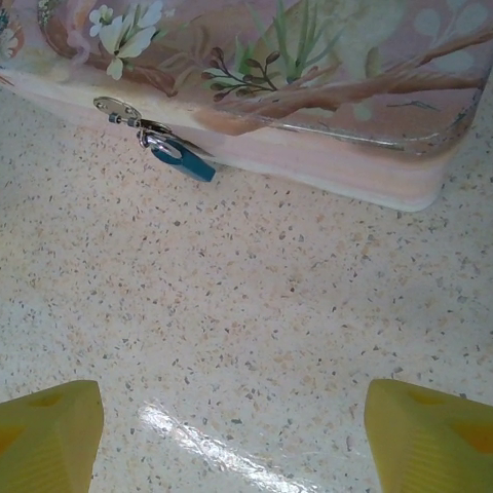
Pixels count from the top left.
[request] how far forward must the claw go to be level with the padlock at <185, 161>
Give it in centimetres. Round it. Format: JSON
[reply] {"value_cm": 12}
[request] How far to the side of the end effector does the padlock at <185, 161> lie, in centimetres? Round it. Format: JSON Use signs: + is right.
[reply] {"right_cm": -2}
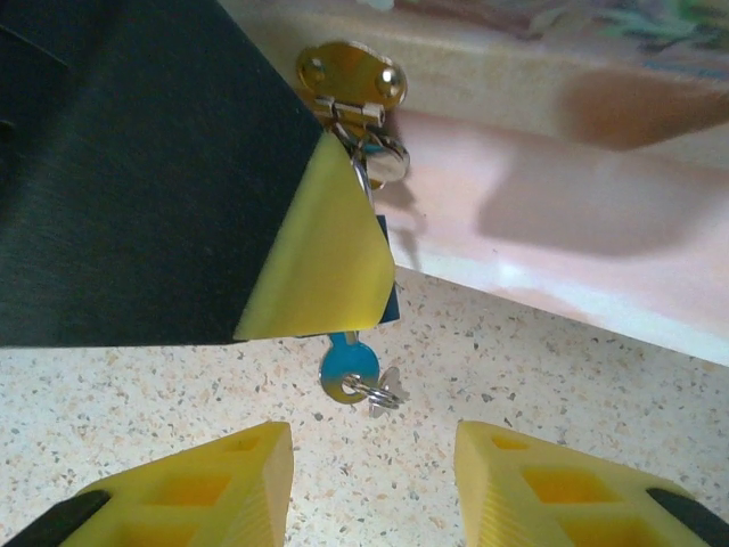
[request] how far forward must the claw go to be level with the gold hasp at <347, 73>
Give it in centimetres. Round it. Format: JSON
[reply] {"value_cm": 3}
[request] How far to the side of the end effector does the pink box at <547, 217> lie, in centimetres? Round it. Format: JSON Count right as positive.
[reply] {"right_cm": 4}
